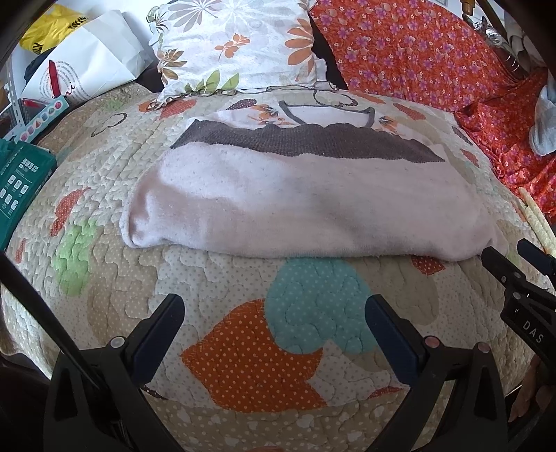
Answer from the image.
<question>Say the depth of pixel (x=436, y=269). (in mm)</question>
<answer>151 millimetres.</answer>
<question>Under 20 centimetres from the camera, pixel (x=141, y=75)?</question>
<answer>No.</answer>
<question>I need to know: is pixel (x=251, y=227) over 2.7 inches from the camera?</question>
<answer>Yes.</answer>
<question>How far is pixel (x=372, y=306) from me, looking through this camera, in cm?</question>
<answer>9.8 centimetres.</answer>
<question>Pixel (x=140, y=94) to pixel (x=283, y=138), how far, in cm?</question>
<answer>63.1 centimetres.</answer>
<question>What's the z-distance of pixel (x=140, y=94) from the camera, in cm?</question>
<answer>49.4 centimetres.</answer>
